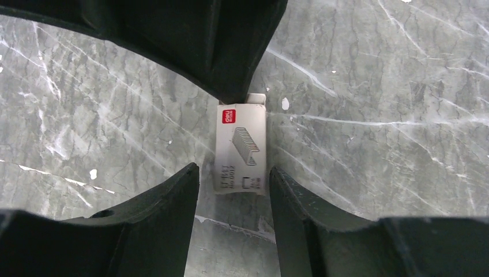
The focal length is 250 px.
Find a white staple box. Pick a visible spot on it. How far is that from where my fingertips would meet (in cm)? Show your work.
Where the fingertips would meet: pixel (233, 169), depth ≈ 14.9 cm
White staple box: pixel (242, 149), depth ≈ 14.4 cm
Forward = object depth - fingertip depth = 14.4 - 14.9 = -0.5 cm
Right of the fingertips ≈ 0.5 cm
Down from the fingertips ≈ -1.2 cm
Distance = √(forward² + right² + down²) = √((-0.5)² + 0.5² + (-1.2)²) = 1.4 cm
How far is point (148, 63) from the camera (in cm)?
18.2
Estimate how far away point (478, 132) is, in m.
0.147
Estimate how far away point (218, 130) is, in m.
0.148
